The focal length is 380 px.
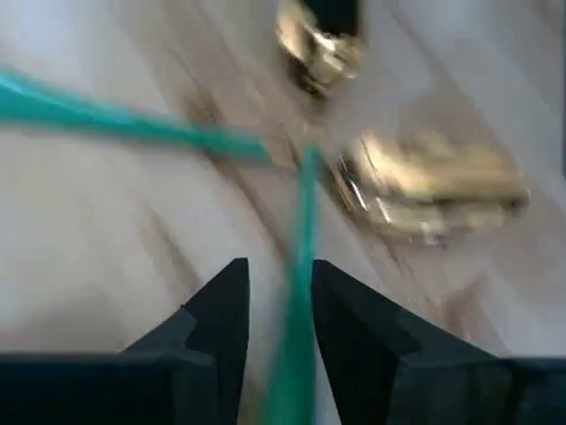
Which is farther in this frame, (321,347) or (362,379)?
(321,347)

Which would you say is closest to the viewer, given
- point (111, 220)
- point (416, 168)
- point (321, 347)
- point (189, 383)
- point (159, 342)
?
point (189, 383)

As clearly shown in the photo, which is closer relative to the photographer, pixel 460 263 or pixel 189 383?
pixel 189 383

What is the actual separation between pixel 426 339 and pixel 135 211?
94mm

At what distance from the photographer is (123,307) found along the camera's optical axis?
0.362 feet

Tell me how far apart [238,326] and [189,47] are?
0.127m

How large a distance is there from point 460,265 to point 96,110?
14.9 centimetres

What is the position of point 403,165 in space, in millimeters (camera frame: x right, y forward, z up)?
(43, 144, 17)

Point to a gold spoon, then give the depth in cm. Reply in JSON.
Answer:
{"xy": [425, 189], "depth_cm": 14.3}

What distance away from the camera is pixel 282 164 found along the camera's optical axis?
0.149 m

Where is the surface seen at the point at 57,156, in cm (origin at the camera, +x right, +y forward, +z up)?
(-7.6, 12.1, 1.9)

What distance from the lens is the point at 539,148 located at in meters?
0.202

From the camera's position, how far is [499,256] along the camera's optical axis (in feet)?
0.542

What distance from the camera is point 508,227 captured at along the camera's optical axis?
0.568ft

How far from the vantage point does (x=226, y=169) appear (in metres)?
0.140

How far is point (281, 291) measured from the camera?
0.129 meters

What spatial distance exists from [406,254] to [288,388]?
6.8 centimetres

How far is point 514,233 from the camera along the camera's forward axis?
0.173m
